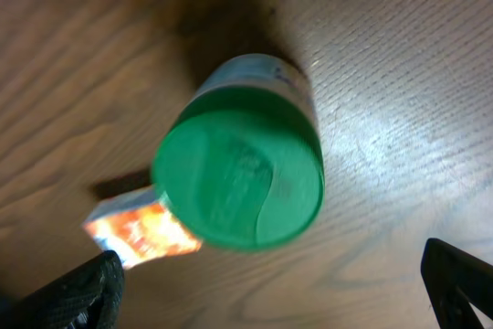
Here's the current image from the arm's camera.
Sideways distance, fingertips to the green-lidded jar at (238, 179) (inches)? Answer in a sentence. The horizontal offset in the image from the tool tip to the green-lidded jar at (238, 179) is 0.4 in to the left.
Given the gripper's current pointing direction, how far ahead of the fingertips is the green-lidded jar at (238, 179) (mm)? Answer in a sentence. Along the gripper's pointing direction, the green-lidded jar at (238, 179) lies ahead of the fingertips by 27 mm.
